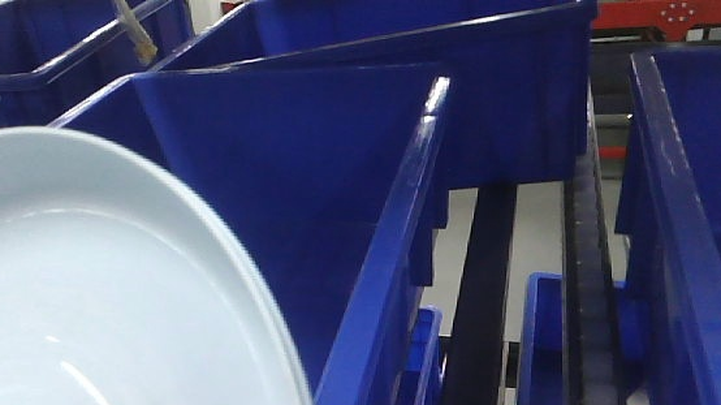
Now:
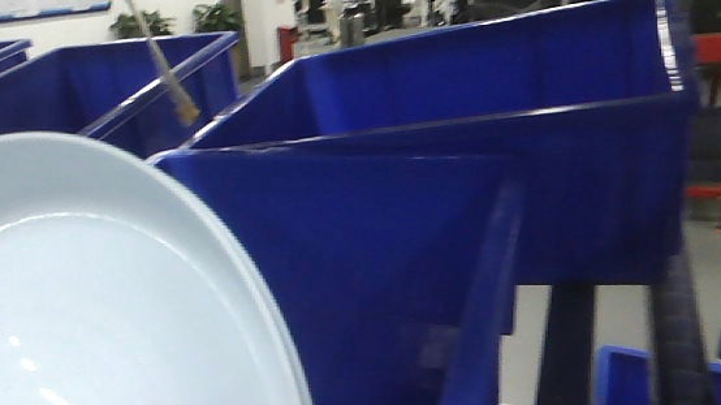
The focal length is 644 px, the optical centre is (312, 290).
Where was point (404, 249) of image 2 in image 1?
[351, 155]
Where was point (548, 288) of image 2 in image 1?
[477, 191]
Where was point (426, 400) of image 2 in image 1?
hidden
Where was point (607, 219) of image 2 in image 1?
[523, 123]
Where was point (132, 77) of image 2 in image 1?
[86, 22]
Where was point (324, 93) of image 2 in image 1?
[274, 34]
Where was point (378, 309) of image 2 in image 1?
[329, 214]
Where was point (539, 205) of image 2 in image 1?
[466, 112]
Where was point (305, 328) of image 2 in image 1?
[265, 234]
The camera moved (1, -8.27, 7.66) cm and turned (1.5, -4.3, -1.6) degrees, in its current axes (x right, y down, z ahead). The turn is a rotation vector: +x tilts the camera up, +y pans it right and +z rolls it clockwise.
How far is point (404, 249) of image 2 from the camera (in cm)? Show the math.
In image 1: (351, 155)
Lens distortion: small
Without the rotation = (351, 155) rotated by (-1.5, 4.3, 1.6) degrees = (403, 173)
Disparity in y = 173 - 249 = -76 px
Pixels from centre = 173 - 290 = -117 px
Depth = (focal length * move down - pixels from centre * move ahead) / disparity = (644 * (-8.27) - (-117) * 7.66) / (-76) = (-5325.88 - (-896.22)) / (-76) = -4429.66 / (-76) = 58.3 cm
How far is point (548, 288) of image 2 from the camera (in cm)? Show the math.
In image 1: (477, 191)
Lens distortion: small
Without the rotation = (477, 191) rotated by (-1.5, 4.3, 1.6) degrees = (531, 212)
Disparity in y = 212 - 288 = -76 px
Pixels from centre = 212 - 290 = -78 px
Depth = (focal length * move down - pixels from centre * move ahead) / disparity = (644 * (-8.27) - (-78) * 7.66) / (-76) = (-5325.88 - (-597.48)) / (-76) = -4728.4 / (-76) = 62.2 cm
